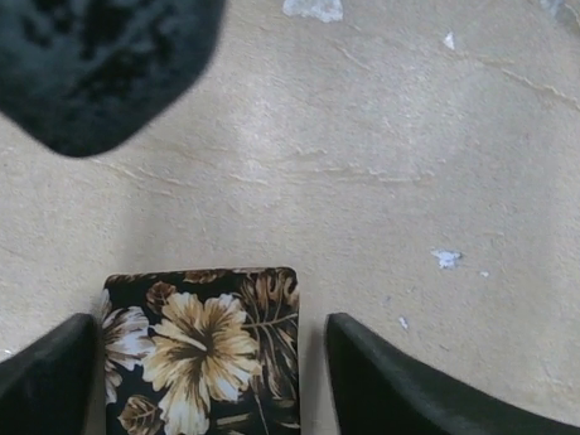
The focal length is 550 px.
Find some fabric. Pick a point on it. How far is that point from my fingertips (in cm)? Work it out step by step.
Where the fingertips would meet: at (209, 323), depth ~ 15.0 cm
Fabric: at (199, 327), depth ~ 11.5 cm
Ahead = object depth - fingertip depth = 11.5 - 15.0 = -3.5 cm
Right of the fingertips ~ -0.2 cm
Down from the fingertips ~ -0.3 cm
Straight-line distance = sqrt(ahead**2 + right**2 + down**2) = sqrt((-3.5)**2 + (-0.2)**2 + (-0.3)**2) = 3.5 cm
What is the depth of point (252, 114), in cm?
15.6
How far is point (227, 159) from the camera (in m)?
0.156
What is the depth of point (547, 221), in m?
0.160
